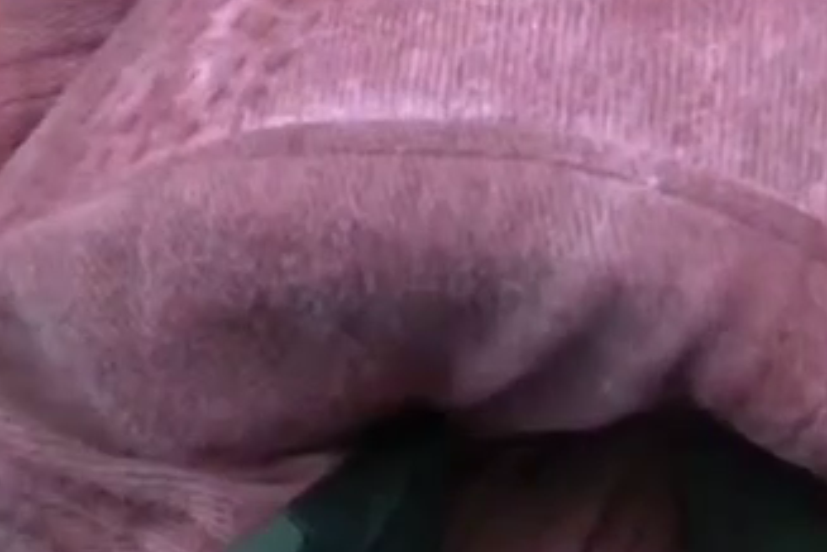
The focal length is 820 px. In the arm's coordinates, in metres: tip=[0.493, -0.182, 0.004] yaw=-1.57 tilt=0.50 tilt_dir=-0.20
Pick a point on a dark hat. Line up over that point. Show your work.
Dark hat: at (560, 175)
Spot straight below the gripper: (568, 452)
Offset right in the image ≈ -0.008 m
Offset up in the image ≈ 0.025 m
Image right, in the arm's axes = (cos(yaw), sin(yaw)) = (cos(-1.57), sin(-1.57)) = (0.001, -1.000)
Image up, in the arm's axes = (-sin(yaw), cos(yaw)) = (1.000, 0.001)
Move = offset right × image right + offset up × image up = -0.008 × (0.001, -1.000) + 0.025 × (1.000, 0.001) = (0.025, 0.008) m
Goal = tip + move = (0.493, -0.182) + (0.025, 0.008) = (0.518, -0.174) m
Distance to move = √(0.025² + 0.008²) = 0.026 m
Lined up to begin with (within 0.02 m)? 0.026 ≥ 0.02, so no
